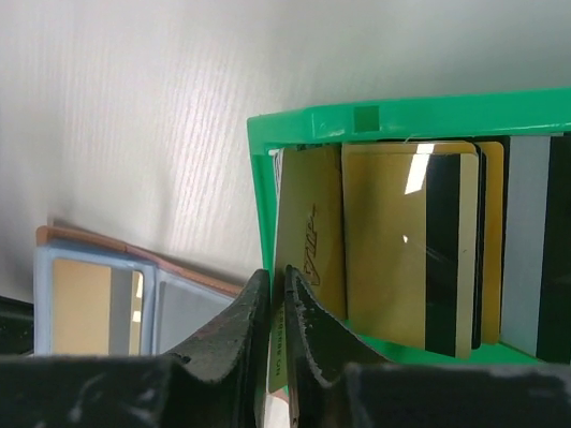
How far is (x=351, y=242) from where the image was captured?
17.8 centimetres

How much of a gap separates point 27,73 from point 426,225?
0.24 m

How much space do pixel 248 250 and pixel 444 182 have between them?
0.11 metres

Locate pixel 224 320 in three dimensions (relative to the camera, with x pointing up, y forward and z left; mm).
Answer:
(-24, 96, 14)

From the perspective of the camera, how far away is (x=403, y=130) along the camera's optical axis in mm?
116

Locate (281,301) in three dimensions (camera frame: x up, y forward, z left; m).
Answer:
(-0.023, 0.110, 0.001)

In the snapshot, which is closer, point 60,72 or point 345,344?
point 345,344

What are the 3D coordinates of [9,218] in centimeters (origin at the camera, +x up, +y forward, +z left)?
(-0.3, 27.7, 18.3)

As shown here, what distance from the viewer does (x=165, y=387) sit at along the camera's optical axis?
0.03m

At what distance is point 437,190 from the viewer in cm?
15.4

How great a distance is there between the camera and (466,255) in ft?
0.51

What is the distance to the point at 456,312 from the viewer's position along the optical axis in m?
0.16

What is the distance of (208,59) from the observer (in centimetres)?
20.7

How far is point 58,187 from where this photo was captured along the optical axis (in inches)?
10.13

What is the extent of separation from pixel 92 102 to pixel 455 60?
0.617 feet

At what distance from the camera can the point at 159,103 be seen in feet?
0.73

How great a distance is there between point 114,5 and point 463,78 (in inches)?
6.89

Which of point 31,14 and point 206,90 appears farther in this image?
point 31,14

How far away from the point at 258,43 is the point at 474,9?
0.09m

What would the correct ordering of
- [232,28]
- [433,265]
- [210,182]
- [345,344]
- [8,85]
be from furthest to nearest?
1. [8,85]
2. [210,182]
3. [232,28]
4. [433,265]
5. [345,344]

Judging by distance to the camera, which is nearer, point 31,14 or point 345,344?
point 345,344

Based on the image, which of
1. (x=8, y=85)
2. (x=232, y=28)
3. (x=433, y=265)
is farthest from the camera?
(x=8, y=85)

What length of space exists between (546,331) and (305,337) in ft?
0.37
